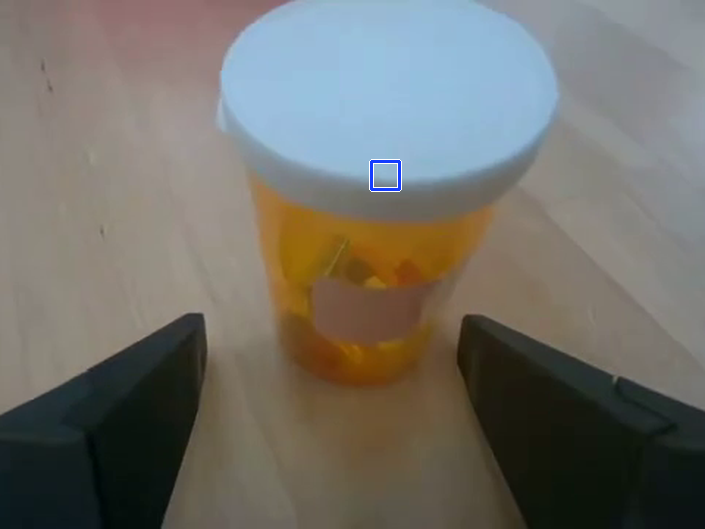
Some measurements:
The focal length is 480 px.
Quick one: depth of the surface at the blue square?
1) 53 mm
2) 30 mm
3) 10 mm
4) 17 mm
1

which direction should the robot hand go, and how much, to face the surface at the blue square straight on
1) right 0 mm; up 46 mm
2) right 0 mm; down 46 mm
1

